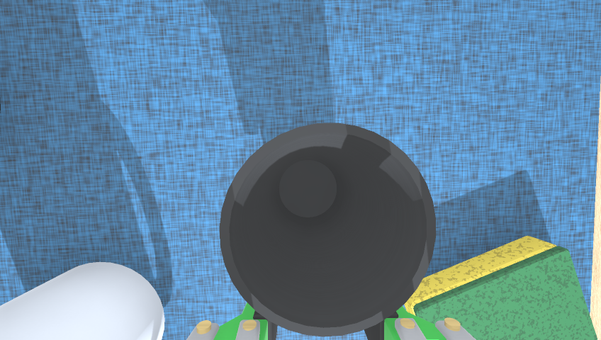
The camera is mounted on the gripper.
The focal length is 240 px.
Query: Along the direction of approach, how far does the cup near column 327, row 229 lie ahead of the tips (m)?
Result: Along the gripper's pointing direction, the cup near column 327, row 229 lies ahead of the fingertips by 0.020 metres.
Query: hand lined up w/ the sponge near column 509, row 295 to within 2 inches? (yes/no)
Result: No.
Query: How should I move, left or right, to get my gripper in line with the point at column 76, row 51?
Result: Relative to the end effector, the point at column 76, row 51 falls on the left.
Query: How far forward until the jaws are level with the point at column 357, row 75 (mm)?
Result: The remaining forward travel before the fingers are even with the point at column 357, row 75 is 50 millimetres.
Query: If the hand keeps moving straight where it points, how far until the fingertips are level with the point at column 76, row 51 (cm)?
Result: Measured along the approach axis, the fingertips are short of the point at column 76, row 51 by 4.5 centimetres.
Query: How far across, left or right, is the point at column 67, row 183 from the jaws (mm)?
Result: The lateral shift required before the jaws line up with the point at column 67, row 183 is 173 millimetres left.
